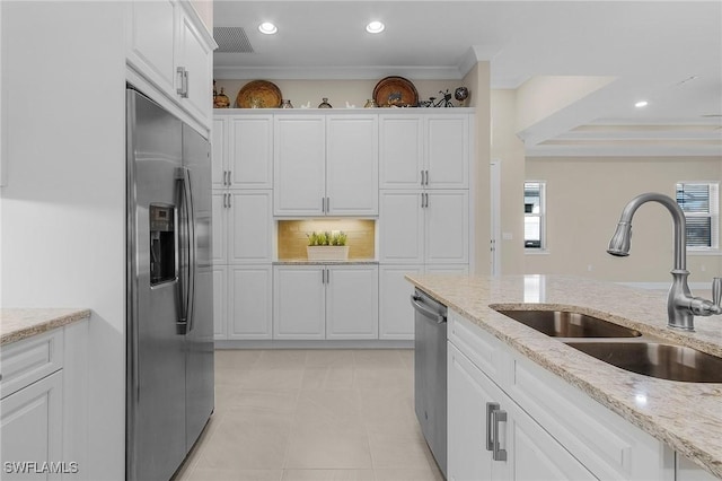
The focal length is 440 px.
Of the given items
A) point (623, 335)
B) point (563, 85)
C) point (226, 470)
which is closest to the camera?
point (623, 335)

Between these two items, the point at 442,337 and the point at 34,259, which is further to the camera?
the point at 442,337

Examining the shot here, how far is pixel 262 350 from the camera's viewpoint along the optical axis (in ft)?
14.8

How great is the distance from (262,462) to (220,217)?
8.87 ft

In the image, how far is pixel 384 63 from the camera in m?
4.69

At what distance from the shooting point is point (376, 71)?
4812 mm

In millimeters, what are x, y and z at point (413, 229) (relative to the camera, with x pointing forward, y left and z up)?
(4504, -541, 110)

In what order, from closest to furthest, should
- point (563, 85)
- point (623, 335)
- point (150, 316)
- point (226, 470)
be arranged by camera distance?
1. point (623, 335)
2. point (150, 316)
3. point (226, 470)
4. point (563, 85)

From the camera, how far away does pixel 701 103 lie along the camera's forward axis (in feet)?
21.0

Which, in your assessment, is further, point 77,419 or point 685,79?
point 685,79

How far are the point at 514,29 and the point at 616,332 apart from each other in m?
3.30

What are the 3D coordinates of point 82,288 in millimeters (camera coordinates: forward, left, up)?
(1650, 1050, -181)

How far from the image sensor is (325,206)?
177 inches

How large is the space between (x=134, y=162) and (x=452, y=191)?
3368mm

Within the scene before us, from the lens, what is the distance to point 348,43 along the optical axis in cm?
417

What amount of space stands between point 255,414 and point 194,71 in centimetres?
216

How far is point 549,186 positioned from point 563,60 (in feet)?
15.3

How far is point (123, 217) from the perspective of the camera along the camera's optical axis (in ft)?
5.35

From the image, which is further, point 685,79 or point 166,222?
point 685,79

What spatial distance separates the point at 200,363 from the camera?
8.07ft

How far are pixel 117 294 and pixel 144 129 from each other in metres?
0.65

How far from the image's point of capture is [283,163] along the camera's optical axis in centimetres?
448

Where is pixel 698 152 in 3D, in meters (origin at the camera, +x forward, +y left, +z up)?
(8.90, -6.88, 1.78)
